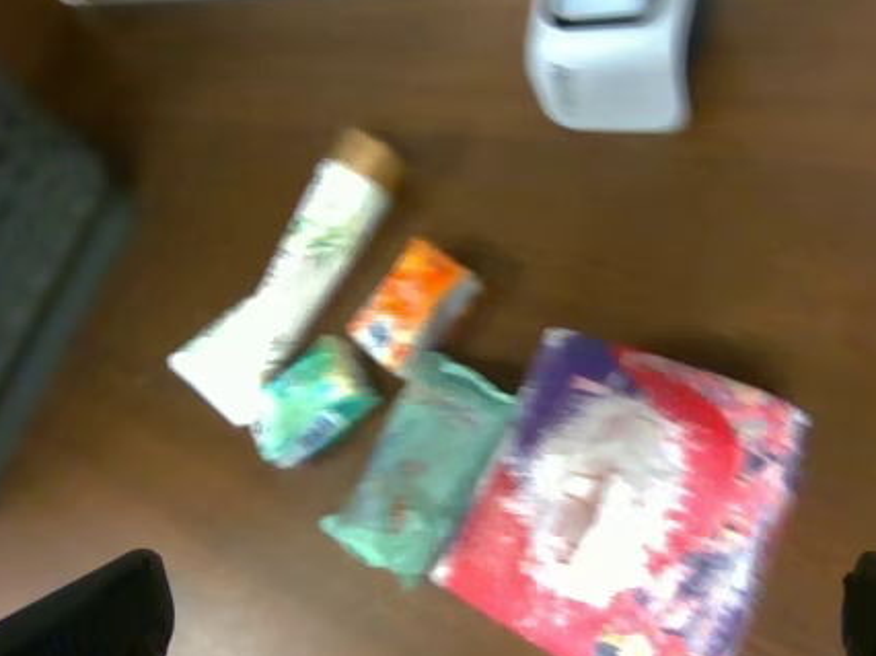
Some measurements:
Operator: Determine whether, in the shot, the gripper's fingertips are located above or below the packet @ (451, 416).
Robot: Below.
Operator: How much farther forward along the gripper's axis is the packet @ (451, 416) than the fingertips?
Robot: Approximately 23.0 centimeters.
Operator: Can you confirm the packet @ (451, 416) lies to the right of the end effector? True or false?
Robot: False.
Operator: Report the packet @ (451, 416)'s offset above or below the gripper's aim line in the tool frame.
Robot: 10.7 centimeters down.
